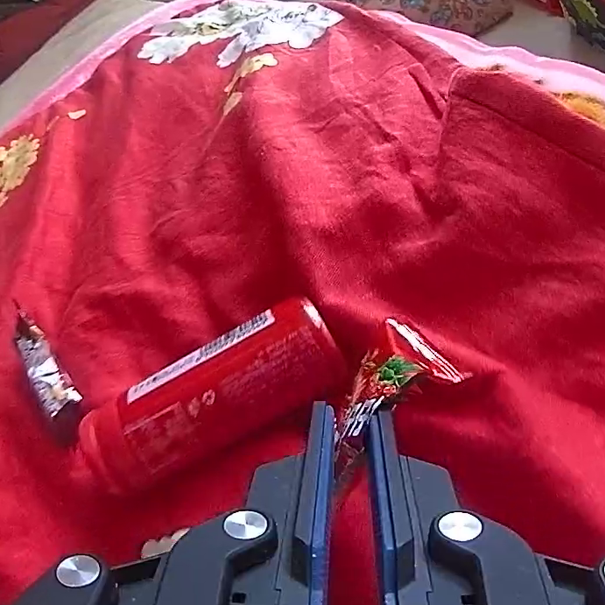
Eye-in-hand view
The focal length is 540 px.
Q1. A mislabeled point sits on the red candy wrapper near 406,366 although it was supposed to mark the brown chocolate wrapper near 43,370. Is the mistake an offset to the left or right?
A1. right

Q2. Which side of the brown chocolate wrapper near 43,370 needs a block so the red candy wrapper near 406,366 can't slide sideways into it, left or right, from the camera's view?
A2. right

